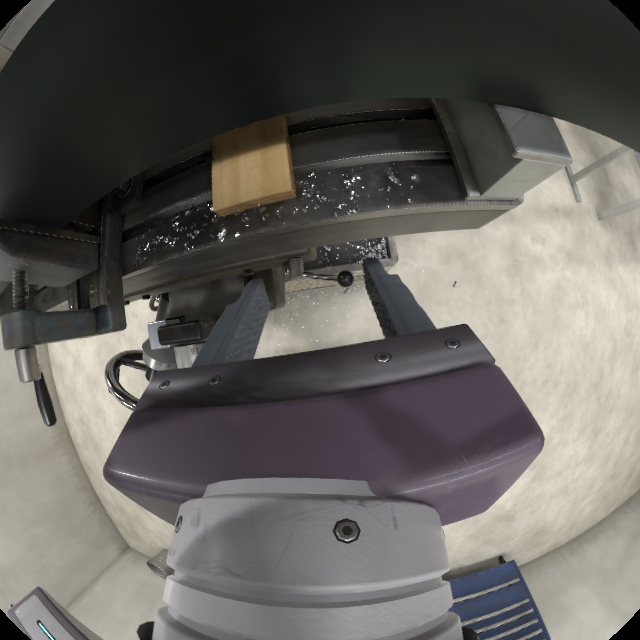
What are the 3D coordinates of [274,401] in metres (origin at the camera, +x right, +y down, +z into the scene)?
(-0.011, 0.021, 0.063)

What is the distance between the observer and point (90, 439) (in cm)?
147.1

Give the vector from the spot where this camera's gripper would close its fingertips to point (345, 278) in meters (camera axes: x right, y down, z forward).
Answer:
(0.029, -0.015, 0.071)

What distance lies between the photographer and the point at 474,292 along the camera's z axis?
39.59 inches

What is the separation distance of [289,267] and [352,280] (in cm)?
6.6

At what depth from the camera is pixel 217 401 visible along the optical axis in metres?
0.07

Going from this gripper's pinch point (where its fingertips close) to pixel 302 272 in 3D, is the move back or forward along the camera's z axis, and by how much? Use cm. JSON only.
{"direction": "forward", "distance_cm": 8.2}

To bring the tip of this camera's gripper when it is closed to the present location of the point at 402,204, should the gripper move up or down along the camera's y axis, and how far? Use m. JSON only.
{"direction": "up", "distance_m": 0.053}

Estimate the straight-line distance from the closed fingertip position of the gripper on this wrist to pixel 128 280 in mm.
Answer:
201

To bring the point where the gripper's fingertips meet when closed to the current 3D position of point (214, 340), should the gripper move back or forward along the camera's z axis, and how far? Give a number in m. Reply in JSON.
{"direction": "back", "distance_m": 0.068}

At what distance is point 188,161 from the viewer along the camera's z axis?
184 millimetres

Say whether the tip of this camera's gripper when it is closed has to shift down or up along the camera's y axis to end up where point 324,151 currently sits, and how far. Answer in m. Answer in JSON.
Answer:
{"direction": "up", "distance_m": 0.098}

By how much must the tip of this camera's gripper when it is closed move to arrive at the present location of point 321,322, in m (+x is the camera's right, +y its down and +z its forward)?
(0.010, 0.037, 0.927)

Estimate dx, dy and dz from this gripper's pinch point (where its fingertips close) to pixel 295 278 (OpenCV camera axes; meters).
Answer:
(-0.021, -0.017, 0.082)

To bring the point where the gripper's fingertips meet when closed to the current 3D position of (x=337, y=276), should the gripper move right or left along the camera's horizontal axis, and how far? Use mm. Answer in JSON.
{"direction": "right", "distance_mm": 22}

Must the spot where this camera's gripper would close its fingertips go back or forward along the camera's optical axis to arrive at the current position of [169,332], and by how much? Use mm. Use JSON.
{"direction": "forward", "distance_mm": 84}

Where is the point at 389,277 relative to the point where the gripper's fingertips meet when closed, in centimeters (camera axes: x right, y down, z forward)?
(4.2, 0.3, -4.6)

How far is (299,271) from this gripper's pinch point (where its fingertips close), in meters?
0.09
